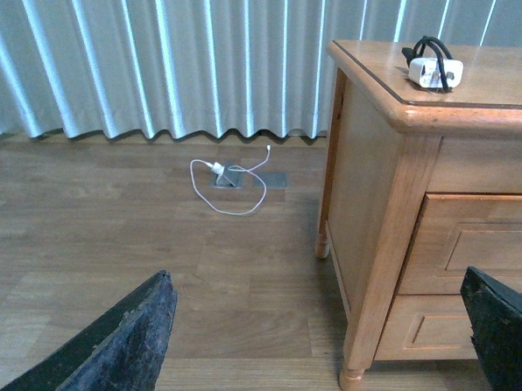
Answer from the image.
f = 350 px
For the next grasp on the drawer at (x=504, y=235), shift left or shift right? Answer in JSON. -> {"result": "right"}
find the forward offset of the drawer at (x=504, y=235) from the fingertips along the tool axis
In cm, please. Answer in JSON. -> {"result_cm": 25.5}
